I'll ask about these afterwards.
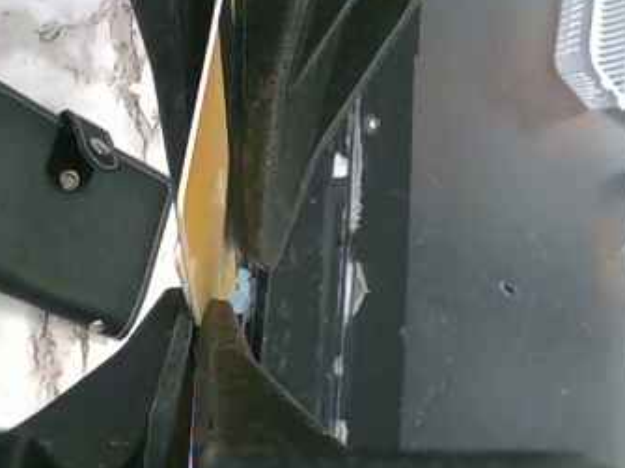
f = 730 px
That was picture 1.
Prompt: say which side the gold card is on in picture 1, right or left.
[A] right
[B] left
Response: [B]

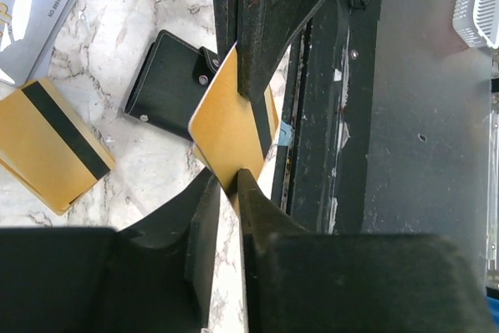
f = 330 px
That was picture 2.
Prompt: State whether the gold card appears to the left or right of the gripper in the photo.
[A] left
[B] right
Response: [A]

